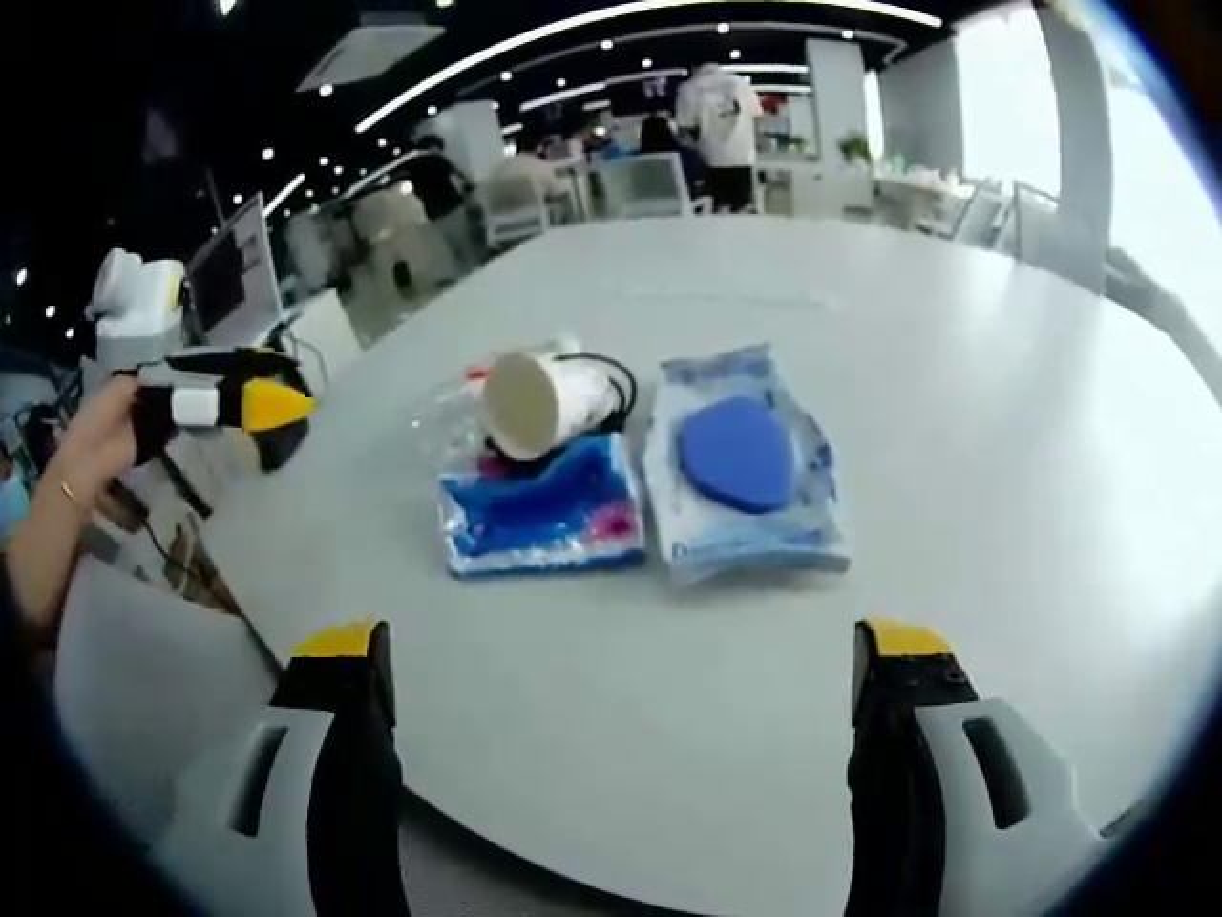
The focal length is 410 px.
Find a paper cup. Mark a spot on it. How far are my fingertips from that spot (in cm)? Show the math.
Where the fingertips would meet: pixel (652, 617), depth: about 12.8 cm
Paper cup: pixel (541, 400), depth: about 25.1 cm
Forward = object depth - fingertip depth = 25.1 - 12.8 = 12.3 cm
Right of the fingertips: about -6.0 cm
Down from the fingertips: about -8.8 cm
Distance = sqrt(forward^2 + right^2 + down^2) = sqrt(12.3^2 + (-6.0)^2 + (-8.8)^2) = 16.3 cm
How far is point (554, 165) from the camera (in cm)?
264.9
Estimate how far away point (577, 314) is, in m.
0.516
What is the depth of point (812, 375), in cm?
33.5
